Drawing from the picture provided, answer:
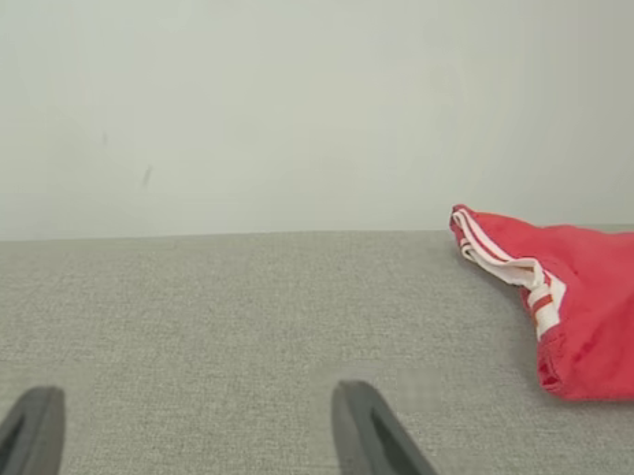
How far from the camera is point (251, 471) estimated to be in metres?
0.256

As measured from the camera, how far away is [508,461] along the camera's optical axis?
0.268m

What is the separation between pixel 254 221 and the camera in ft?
2.176

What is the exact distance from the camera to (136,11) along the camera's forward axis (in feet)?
1.947

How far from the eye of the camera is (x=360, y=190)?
655 mm

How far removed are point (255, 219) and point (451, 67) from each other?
0.691 feet

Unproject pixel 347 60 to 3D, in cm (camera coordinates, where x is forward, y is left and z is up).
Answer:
(61.4, -2.3, 14.5)

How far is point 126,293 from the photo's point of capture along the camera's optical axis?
39.1cm

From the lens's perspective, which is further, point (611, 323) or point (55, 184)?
point (55, 184)

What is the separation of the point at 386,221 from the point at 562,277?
327 mm

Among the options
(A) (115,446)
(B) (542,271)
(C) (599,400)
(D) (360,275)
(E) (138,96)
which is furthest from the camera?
(E) (138,96)

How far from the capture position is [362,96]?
2.052 ft

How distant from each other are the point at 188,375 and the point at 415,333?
0.119 metres

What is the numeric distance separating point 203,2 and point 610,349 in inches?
17.19

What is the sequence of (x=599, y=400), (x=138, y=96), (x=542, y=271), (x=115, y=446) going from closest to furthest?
(x=115, y=446) < (x=599, y=400) < (x=542, y=271) < (x=138, y=96)

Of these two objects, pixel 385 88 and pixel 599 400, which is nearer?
pixel 599 400

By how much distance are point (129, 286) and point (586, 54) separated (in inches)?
17.04

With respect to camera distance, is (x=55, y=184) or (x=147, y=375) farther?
(x=55, y=184)

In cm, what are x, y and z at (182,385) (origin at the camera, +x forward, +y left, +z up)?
(30.5, 6.2, -6.7)

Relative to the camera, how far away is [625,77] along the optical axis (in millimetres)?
628

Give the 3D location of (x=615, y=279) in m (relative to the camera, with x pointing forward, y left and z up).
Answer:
(0.344, -0.142, -0.022)

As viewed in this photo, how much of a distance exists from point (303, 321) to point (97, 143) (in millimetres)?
358

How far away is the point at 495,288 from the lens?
404 millimetres
